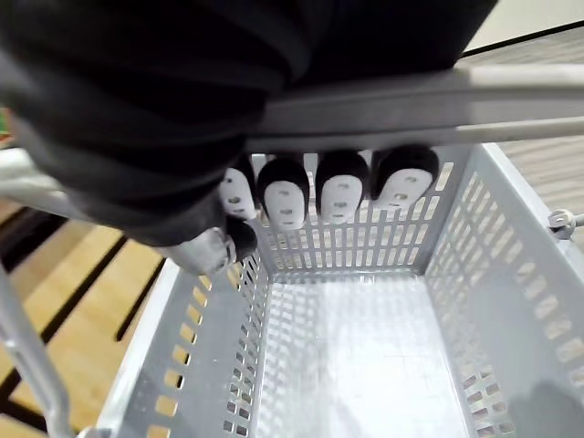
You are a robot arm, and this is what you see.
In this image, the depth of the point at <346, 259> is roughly 36.8 centimetres.
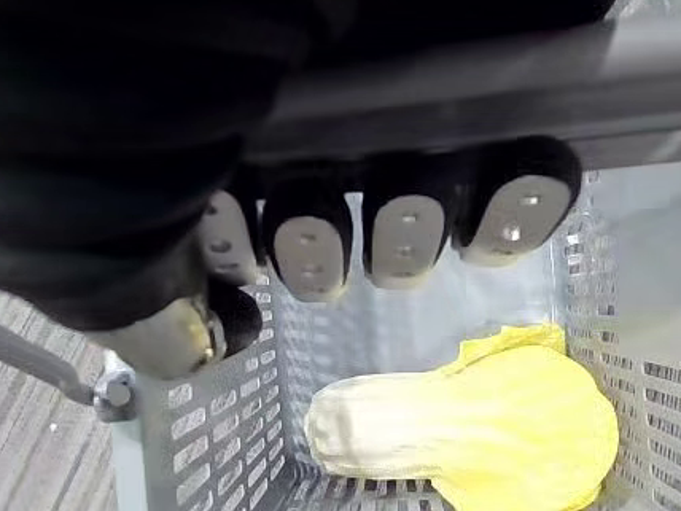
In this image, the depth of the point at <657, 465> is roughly 24.8 centimetres.
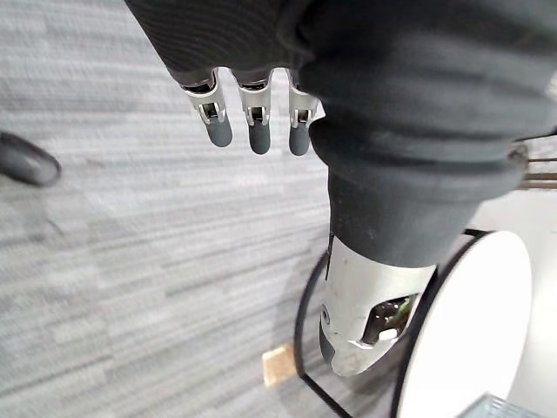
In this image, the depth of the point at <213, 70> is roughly 11.5 centimetres.
